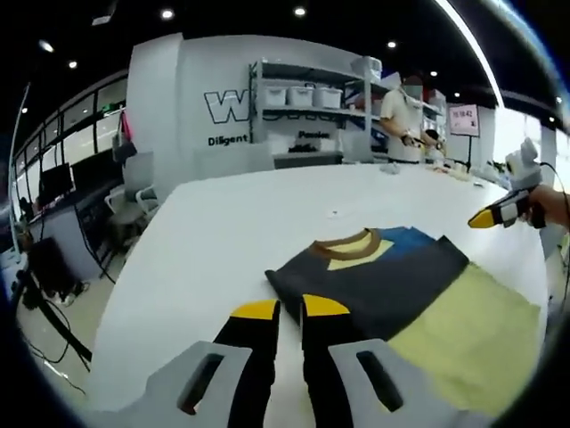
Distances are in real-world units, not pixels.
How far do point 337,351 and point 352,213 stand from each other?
414 millimetres

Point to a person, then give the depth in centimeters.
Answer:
(401, 115), 124.2 centimeters

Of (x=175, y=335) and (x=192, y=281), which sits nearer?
(x=175, y=335)

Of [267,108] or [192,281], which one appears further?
[267,108]

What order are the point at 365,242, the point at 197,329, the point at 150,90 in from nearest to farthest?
the point at 197,329, the point at 365,242, the point at 150,90

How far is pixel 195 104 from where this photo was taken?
1.914 meters

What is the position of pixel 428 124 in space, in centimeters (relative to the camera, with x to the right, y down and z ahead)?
(296.4, -188.7, 284.8)

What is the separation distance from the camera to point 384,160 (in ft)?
6.552

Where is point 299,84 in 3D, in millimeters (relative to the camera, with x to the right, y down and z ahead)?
(158, -1902, 2312)

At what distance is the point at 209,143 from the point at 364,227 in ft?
7.766

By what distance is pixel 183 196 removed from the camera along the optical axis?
619 mm

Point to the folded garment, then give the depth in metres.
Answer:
[383, 276], 0.227 metres

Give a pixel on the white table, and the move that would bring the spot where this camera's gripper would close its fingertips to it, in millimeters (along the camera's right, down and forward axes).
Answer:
[249,222], offset (-84, -31, 289)

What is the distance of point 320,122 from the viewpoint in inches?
104.76

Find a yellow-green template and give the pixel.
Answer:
(473, 339)

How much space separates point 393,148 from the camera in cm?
143.9

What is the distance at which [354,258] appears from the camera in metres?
0.278

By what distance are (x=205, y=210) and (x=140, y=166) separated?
165.9cm

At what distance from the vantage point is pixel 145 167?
144.5 centimetres

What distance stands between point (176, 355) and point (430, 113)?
495.7cm

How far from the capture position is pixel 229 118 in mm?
2175
